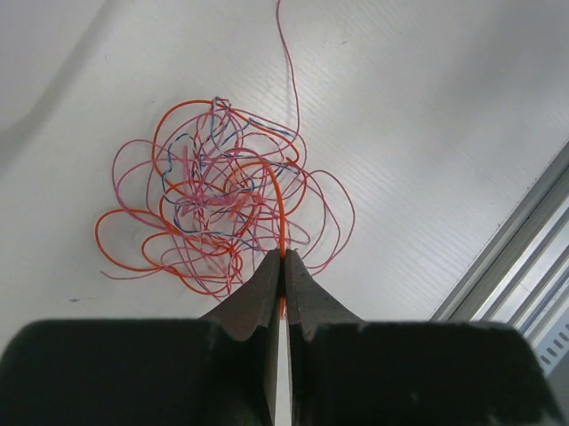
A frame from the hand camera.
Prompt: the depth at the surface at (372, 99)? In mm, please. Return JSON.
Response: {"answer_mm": 274}

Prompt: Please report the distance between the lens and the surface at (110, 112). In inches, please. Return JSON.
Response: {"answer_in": 9.8}

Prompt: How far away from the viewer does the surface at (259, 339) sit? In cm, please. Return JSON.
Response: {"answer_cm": 6.4}

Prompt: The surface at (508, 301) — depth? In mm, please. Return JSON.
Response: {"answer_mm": 342}

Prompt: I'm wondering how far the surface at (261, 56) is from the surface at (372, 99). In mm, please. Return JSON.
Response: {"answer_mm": 93}

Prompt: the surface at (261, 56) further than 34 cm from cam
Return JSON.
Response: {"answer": false}

